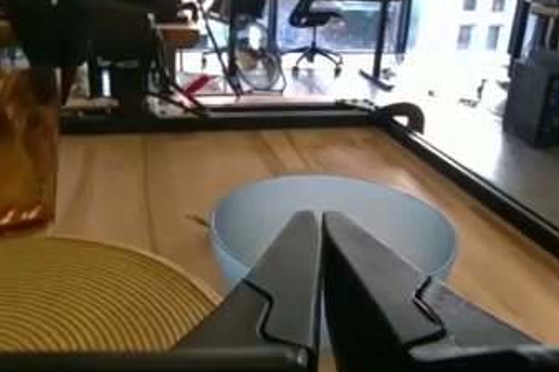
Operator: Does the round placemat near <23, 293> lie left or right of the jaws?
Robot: left
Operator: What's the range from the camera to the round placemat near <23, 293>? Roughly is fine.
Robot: about 39 centimetres
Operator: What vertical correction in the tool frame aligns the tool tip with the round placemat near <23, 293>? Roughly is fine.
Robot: down by 18 centimetres
